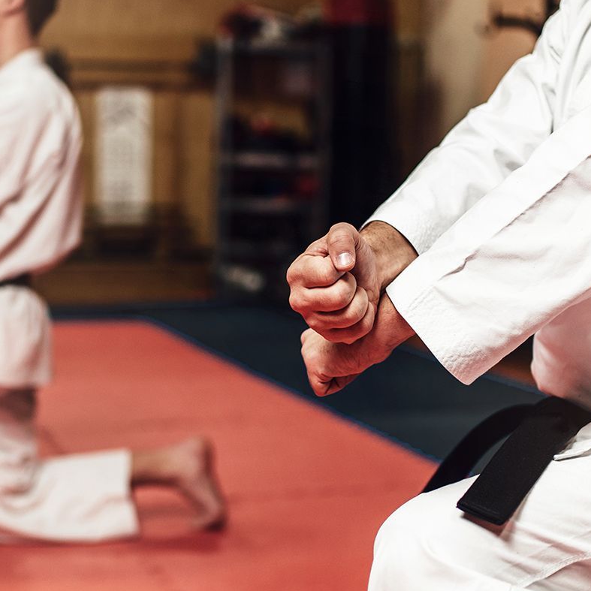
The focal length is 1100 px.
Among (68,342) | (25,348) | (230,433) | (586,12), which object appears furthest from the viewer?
(68,342)

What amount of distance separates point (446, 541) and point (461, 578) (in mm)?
52

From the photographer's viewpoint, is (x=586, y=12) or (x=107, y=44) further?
(x=107, y=44)

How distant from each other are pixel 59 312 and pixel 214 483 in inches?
190

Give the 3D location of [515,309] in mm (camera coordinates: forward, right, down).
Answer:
(1169, 230, 15)

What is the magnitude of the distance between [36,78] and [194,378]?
2620mm

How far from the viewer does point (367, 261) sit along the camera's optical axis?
4.04 feet

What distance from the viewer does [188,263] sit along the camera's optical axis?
893 cm

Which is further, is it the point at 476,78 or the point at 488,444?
the point at 476,78

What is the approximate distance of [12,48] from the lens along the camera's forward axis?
285cm

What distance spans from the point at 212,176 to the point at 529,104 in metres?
7.58

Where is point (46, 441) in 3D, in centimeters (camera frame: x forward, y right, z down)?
(394, -90, 53)

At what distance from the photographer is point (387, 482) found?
3441 millimetres

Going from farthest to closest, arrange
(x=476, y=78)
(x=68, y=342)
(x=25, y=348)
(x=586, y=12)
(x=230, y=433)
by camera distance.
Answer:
(x=476, y=78) → (x=68, y=342) → (x=230, y=433) → (x=25, y=348) → (x=586, y=12)

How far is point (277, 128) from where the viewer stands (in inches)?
331

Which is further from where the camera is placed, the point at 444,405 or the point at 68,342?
the point at 68,342

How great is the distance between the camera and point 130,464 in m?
2.84

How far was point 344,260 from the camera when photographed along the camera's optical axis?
1156mm

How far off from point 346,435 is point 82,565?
161 cm

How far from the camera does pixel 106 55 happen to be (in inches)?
336

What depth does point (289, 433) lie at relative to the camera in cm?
411

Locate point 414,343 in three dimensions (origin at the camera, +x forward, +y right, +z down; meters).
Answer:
(6.36, 0.68, 0.28)

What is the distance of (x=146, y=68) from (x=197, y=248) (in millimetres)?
1468
